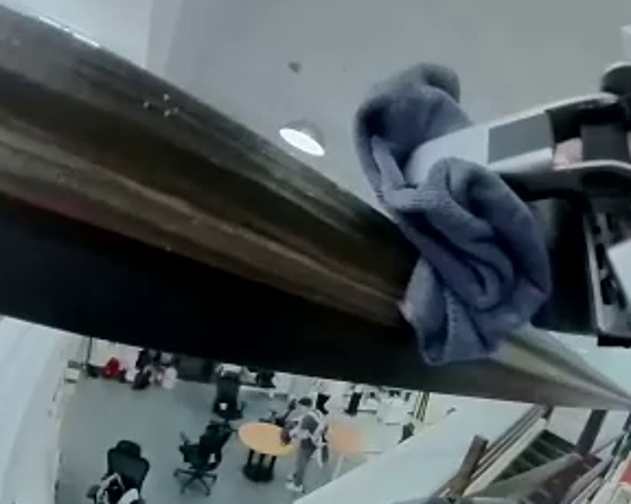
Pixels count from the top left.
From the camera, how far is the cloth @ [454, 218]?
5.3 in
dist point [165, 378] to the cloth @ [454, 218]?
362.8 in
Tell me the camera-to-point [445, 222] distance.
5.4 in
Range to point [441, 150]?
6.2 in
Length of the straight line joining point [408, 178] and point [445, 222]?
1.5 in
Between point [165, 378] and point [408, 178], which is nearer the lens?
Point [408, 178]
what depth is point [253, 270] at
5.6 in
